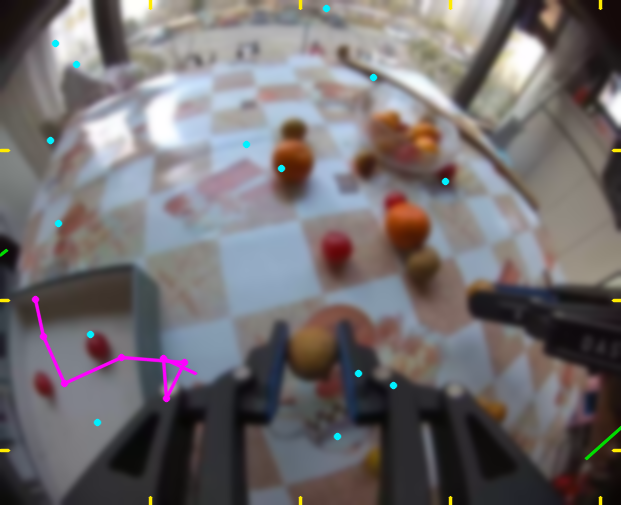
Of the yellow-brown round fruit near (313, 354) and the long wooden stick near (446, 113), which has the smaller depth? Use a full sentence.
Of the yellow-brown round fruit near (313, 354) and the long wooden stick near (446, 113), the shallower in depth is the yellow-brown round fruit.
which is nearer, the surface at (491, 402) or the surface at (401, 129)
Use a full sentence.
Of the surface at (491, 402) and the surface at (401, 129), the one in front from the camera's view is the surface at (491, 402).
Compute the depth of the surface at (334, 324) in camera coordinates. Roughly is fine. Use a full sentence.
Judging by eye, the surface at (334, 324) is 16 cm from the camera.
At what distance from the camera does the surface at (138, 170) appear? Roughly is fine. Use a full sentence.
Seen from the camera, the surface at (138, 170) lies at a depth of 19 cm.
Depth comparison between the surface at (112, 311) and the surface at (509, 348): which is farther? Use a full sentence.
Looking at the surface at (112, 311) and the surface at (509, 348), the one further back is the surface at (509, 348).
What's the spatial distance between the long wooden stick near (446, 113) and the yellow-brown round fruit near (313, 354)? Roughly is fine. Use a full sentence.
Between the long wooden stick near (446, 113) and the yellow-brown round fruit near (313, 354), the distance is 42 cm.
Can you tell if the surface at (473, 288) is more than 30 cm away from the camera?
No
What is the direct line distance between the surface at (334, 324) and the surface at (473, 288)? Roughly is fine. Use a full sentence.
distance from the surface at (334, 324) to the surface at (473, 288) is roughly 10 cm
